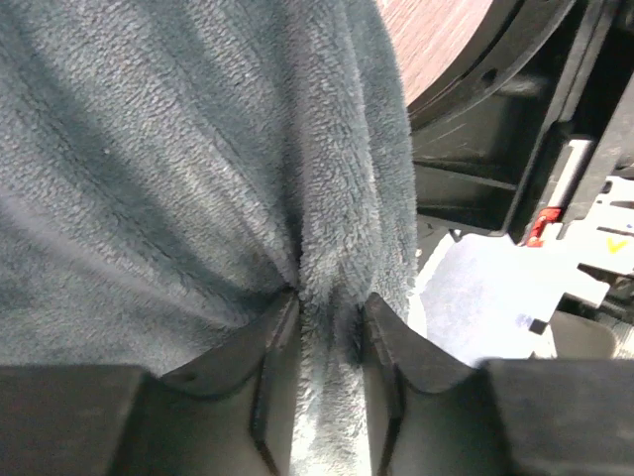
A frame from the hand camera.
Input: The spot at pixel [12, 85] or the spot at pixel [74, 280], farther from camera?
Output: spot at pixel [74, 280]
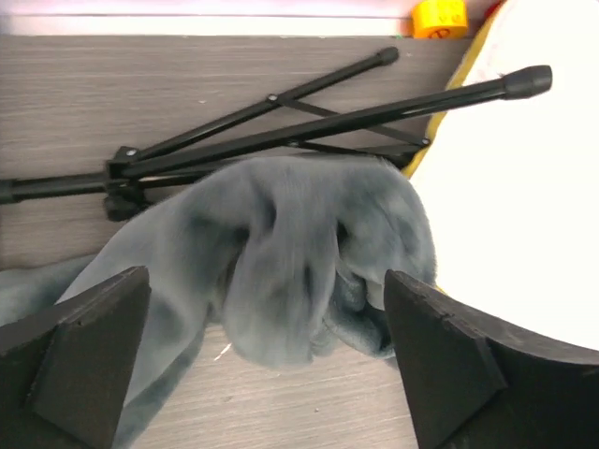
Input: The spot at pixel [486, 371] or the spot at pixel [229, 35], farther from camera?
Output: spot at pixel [229, 35]
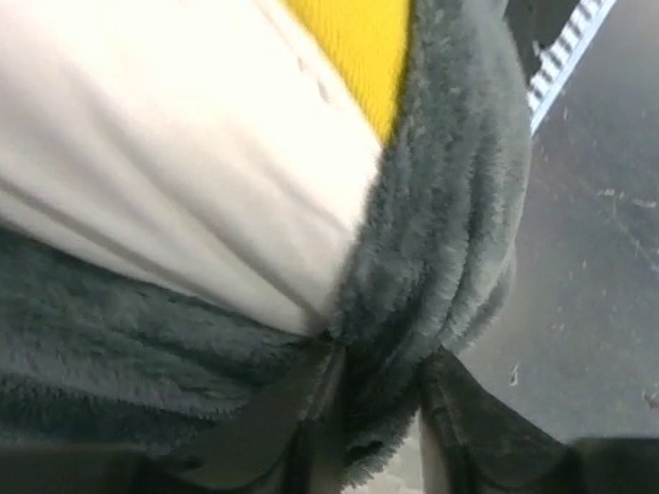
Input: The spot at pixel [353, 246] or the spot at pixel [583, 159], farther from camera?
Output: spot at pixel [583, 159]
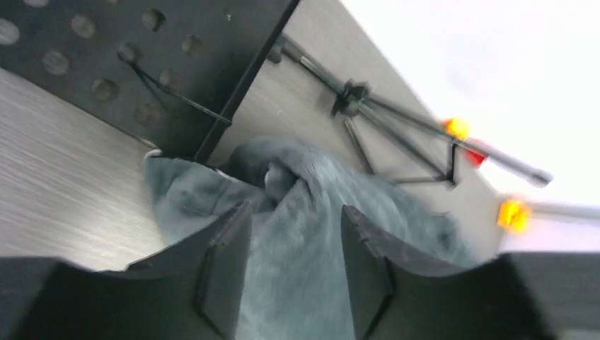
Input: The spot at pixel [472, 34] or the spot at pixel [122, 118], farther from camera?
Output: spot at pixel [472, 34]
